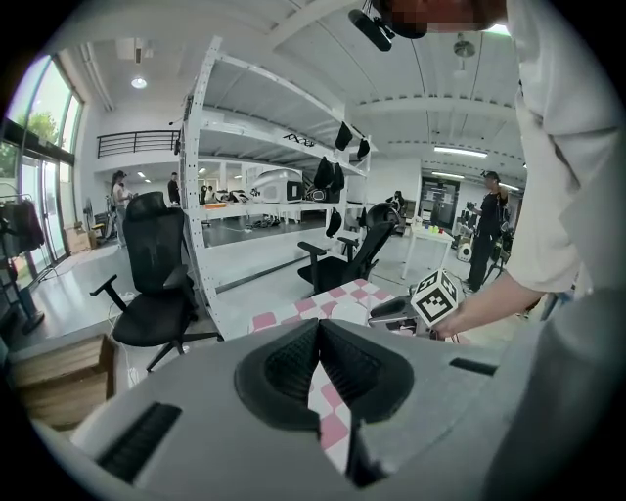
(1) Which of the surface at <401, 132> or the surface at <216, 252> is the shorter distance from the camera? Format: JSON
Solution: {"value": "surface at <216, 252>"}
(2) What distance is the surface at <337, 127> from the camera at (m)? Format: JSON
Solution: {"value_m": 1.3}
(3) From where this photo was taken, how far away is the surface at <337, 169> (m)? Format: JSON
Solution: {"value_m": 1.2}
(4) How distant is the surface at <337, 169> from the surface at <216, 252> (m)? Format: JSON
Solution: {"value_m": 1.2}
(5) what depth is the surface at <402, 143> at
Measure in m. Format: JSON
Solution: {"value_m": 3.1}
(6) Check whether the surface at <182, 315> lies at a greater depth than the surface at <440, 236>. Format: JSON
Solution: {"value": false}
(7) How far off is the surface at <402, 143> from the surface at <337, 127> (m)? Format: JSON
Solution: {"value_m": 3.2}
